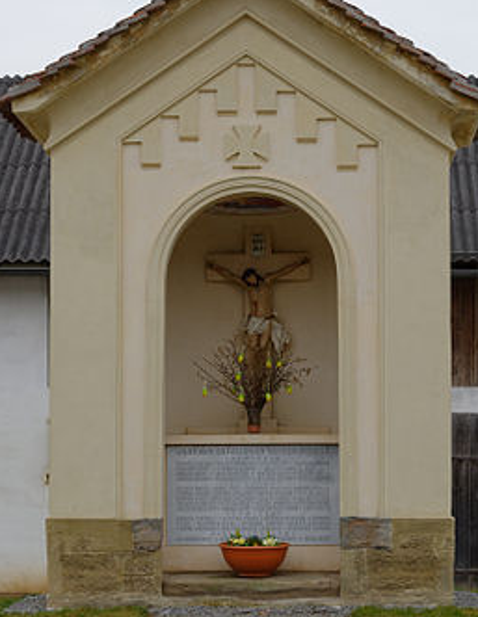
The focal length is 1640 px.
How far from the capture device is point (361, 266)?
13.9 m

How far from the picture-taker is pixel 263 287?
16.1 metres

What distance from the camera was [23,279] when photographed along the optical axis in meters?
19.1

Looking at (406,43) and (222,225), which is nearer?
(406,43)

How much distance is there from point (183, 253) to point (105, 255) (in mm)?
2352

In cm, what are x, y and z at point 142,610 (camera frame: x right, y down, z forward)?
(-79, 246, 1352)

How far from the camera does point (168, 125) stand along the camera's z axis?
14061mm

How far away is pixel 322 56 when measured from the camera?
45.6 ft

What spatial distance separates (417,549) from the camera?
13.7m

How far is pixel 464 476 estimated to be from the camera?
18.7 m

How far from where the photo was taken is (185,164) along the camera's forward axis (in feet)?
46.0

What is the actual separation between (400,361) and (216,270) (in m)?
2.86

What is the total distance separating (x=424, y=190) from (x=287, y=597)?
3.64m

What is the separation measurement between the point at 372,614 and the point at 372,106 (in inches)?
166

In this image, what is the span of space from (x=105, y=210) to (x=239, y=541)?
10.2 feet

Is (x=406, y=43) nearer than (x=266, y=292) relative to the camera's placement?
Yes

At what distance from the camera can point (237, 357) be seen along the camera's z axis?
15.7 m

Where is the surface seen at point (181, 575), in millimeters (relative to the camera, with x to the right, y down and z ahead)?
(-506, 2340, 14525)

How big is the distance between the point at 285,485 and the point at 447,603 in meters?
1.76

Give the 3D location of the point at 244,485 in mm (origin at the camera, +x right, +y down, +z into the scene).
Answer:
(49, 1566, 14568)
